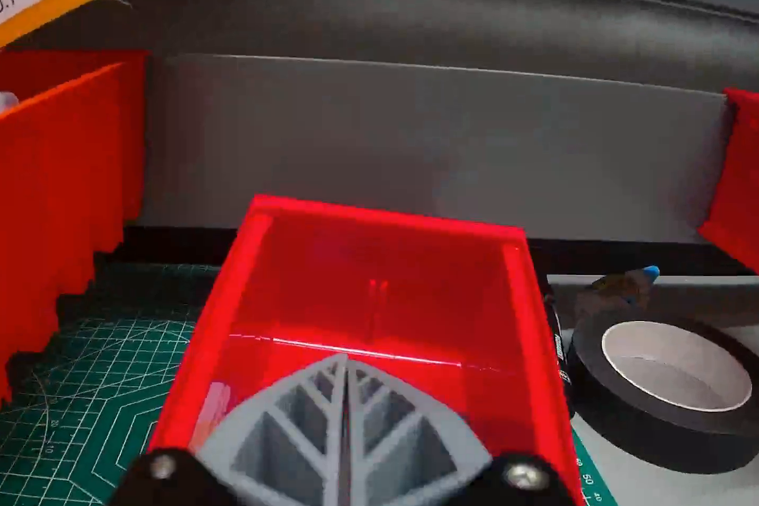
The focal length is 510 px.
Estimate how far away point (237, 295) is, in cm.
16.3
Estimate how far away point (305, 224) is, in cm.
19.6
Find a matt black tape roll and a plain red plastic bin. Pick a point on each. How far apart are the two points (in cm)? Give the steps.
Matt black tape roll: at (703, 420), depth ≈ 21.1 cm
Plain red plastic bin: at (434, 300), depth ≈ 21.2 cm
Difference in the image plane ≈ 13.5 cm
Depth difference = 21.2 − 21.1 = 0.1 cm
Distance = √(difference in the image plane² + depth difference²) = √(13.5² + 0.1²) = 13.5 cm
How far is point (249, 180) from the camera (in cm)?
23.5
